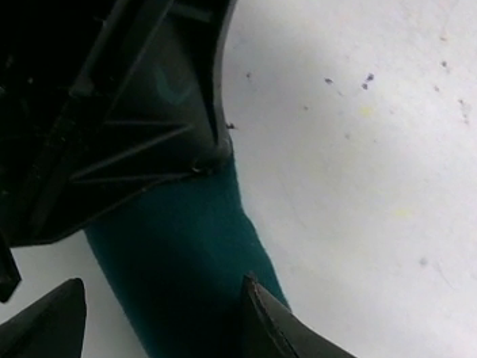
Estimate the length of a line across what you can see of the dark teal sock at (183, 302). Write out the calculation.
Physical size ≈ 4.8 cm
Opposite edges: (131, 323), (273, 269)
Size in pixels = √((273 − 131)² + (323 − 269)²) = 152 px
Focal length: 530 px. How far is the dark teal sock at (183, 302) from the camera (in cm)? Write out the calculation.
Distance from the camera = focal length × physical size ÷ size in pixels = 530 × 4.8 ÷ 152 = 16.7 cm
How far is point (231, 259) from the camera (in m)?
0.159
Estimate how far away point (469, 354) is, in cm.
22.2
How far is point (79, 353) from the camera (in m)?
0.139
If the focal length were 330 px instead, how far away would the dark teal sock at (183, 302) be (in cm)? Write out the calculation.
Distance from the camera = focal length × physical size ÷ size in pixels = 330 × 4.8 ÷ 152 = 10.4 cm
